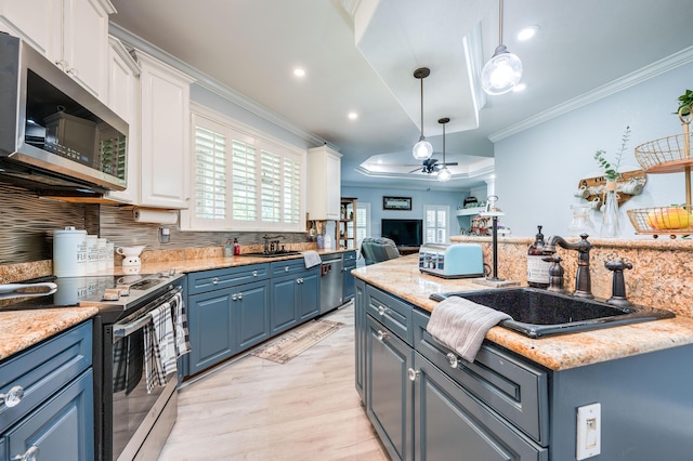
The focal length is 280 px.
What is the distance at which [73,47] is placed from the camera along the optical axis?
1.45 m

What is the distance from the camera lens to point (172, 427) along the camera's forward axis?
1734 millimetres

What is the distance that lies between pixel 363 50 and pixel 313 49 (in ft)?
1.71

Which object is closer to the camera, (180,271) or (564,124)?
(180,271)

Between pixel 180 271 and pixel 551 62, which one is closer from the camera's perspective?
pixel 180 271

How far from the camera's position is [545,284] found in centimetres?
127

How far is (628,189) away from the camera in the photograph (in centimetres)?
281

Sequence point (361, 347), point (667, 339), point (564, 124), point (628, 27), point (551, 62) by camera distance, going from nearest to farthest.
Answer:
point (667, 339) < point (361, 347) < point (628, 27) < point (551, 62) < point (564, 124)

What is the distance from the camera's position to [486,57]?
8.82 ft

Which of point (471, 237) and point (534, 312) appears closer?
point (534, 312)

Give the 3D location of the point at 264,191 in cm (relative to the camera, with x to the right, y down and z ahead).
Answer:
(-104, -50, 362)

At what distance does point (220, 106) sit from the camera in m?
3.12

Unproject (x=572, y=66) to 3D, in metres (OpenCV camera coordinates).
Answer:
(2.11, -1.53, 2.66)

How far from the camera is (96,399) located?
1.07m

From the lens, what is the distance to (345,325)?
3.66 m

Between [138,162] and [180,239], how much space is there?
887 millimetres

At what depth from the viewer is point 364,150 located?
213 inches

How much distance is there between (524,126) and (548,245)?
353 cm

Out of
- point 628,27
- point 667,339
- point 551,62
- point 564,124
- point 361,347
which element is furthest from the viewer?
point 564,124

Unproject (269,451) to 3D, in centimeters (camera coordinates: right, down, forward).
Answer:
(-43, 122, 157)

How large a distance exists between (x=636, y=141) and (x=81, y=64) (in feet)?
14.6

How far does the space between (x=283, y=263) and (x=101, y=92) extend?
200 cm

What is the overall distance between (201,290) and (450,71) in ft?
9.16
